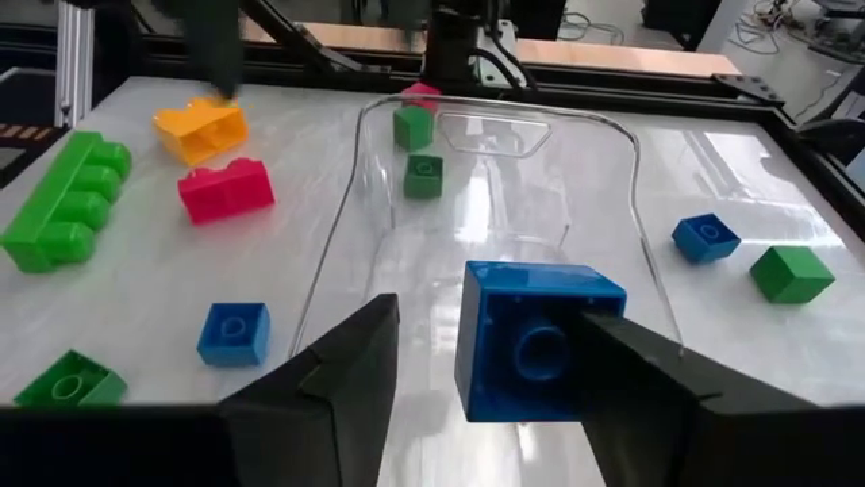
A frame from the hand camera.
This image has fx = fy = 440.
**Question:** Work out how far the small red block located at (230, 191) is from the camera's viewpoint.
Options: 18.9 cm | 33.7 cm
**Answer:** 33.7 cm

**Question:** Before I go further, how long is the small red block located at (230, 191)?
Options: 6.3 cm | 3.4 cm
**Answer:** 6.3 cm

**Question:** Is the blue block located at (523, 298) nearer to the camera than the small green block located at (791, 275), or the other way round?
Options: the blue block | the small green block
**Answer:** the blue block

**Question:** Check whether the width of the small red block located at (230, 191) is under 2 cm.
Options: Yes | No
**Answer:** No

